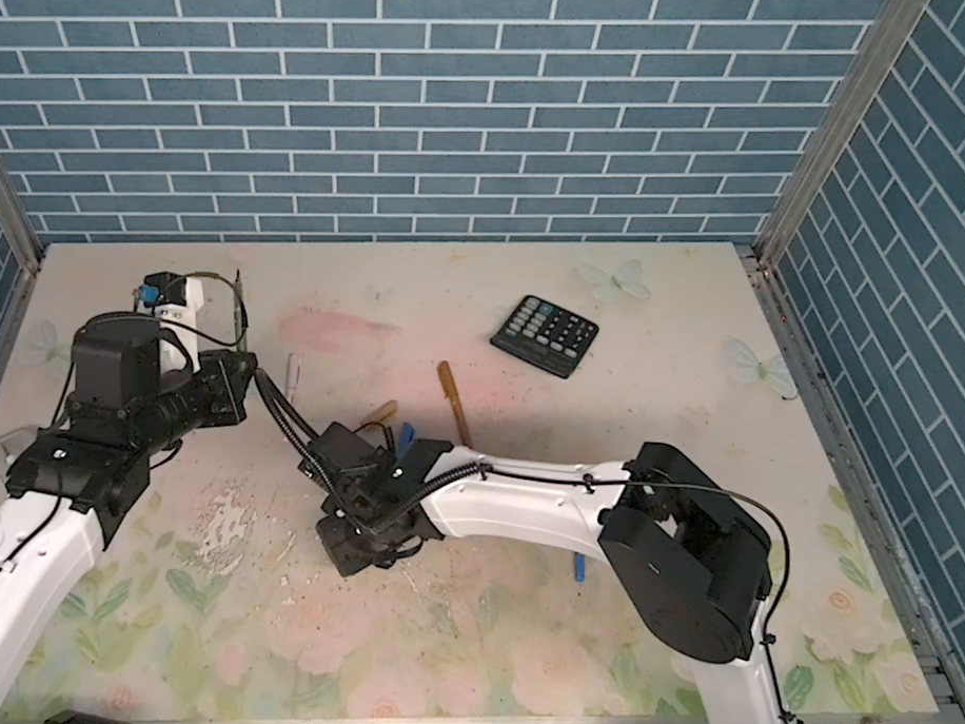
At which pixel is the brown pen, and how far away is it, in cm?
(447, 380), 107.2 cm
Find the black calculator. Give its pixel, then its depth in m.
(552, 337), 1.102 m
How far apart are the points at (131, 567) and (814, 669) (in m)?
0.769
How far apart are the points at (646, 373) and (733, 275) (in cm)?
27.3
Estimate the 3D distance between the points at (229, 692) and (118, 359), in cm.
44.4
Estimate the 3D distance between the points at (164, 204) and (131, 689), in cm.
69.0
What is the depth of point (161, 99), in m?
1.063
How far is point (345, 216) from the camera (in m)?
1.224
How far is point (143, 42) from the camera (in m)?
0.996
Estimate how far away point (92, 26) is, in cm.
98.2
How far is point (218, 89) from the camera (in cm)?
104.6
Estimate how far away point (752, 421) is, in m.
1.048
